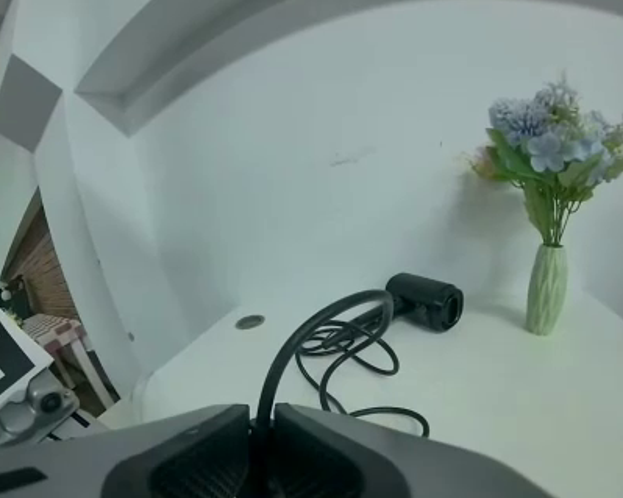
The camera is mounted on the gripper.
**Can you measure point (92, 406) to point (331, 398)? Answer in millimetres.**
2152 millimeters.

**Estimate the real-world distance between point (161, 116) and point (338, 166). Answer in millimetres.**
528 millimeters.

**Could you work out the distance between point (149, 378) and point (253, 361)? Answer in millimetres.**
199 millimeters.

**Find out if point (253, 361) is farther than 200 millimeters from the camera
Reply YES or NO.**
YES.

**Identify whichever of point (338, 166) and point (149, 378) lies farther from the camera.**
Point (338, 166).

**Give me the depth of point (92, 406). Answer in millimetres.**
1078 millimeters.

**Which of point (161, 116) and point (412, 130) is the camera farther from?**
Point (161, 116).

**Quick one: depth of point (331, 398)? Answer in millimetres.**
246 millimeters.

